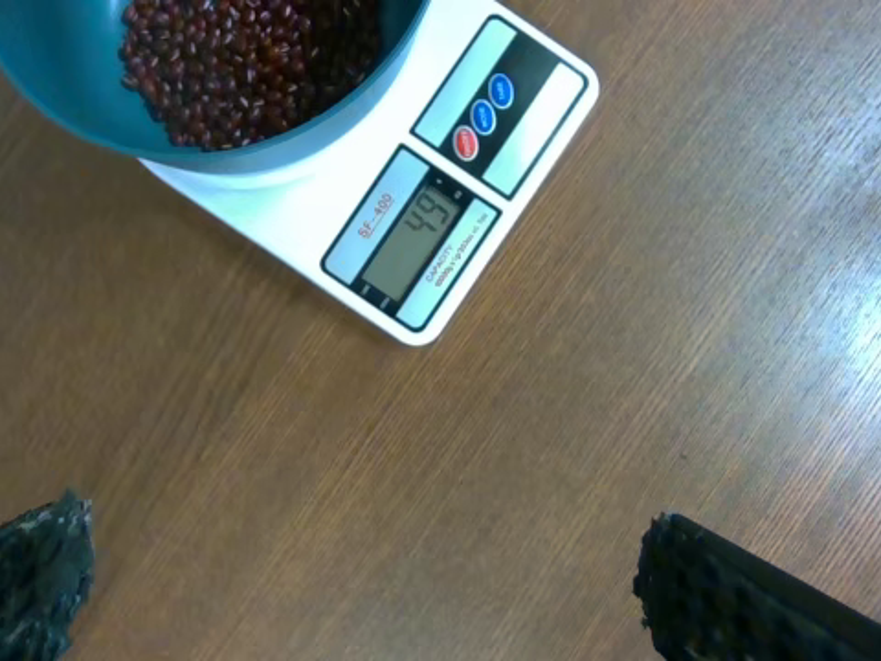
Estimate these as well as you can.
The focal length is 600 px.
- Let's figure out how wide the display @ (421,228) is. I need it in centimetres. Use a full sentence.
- The span of the display @ (421,228) from edge to edge is 2.0 centimetres.
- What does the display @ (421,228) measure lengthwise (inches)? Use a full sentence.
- The longest measurement of the display @ (421,228) is around 2.0 inches.
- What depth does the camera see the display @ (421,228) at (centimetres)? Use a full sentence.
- The display @ (421,228) appears at a camera distance of 27.0 centimetres.
